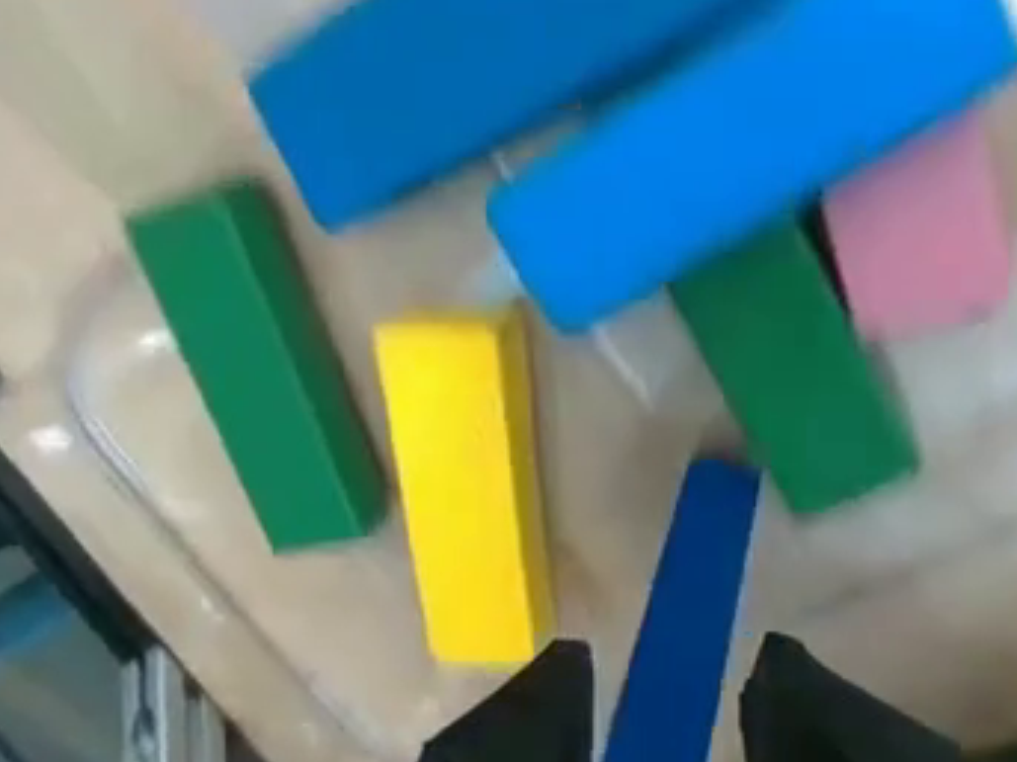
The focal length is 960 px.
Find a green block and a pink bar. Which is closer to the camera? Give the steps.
Green block: at (214, 253), depth ≈ 18.5 cm
Pink bar: at (914, 214), depth ≈ 14.7 cm
Compare the depths: 14.7 < 18.5
Closer to the camera: pink bar
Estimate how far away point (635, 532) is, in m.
0.21
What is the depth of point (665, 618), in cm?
15.6
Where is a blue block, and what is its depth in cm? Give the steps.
Pixel: (888, 45)
Edge pixels: (712, 51), (801, 202)
Apparent size = sqrt((801 - 712)^2 + (202 - 51)^2) = 175 px
Real size ≈ 2.4 cm
Depth = focal length * real size / apparent size = 960 * 2.4 / 175 = 13.2 cm
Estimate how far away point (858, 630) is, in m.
0.21
